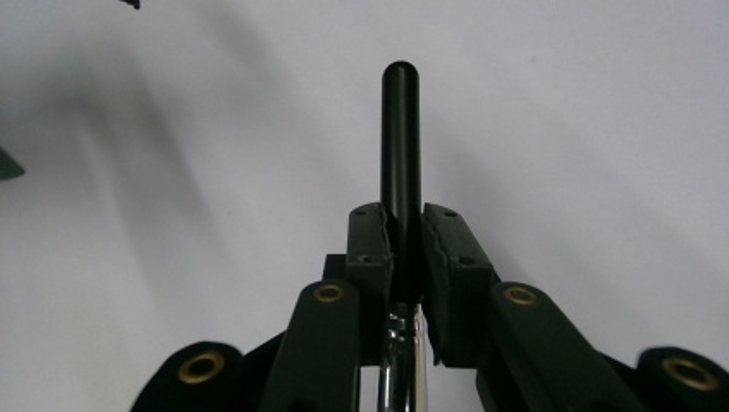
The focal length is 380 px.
Operator: Tell me the distance from the camera to the surface at (523, 50).
Robot: about 0.199 meters
Operator: The black-handled makeup brush at (399, 129) further away than the surface at (172, 193)? Answer yes or no.
Robot: no
Operator: Does the surface at (47, 131) appear closer to the camera than the surface at (705, 296) in this picture? Answer yes or no.
Robot: no
Operator: How far does the camera sit from the surface at (463, 100)?
Robot: about 0.192 meters
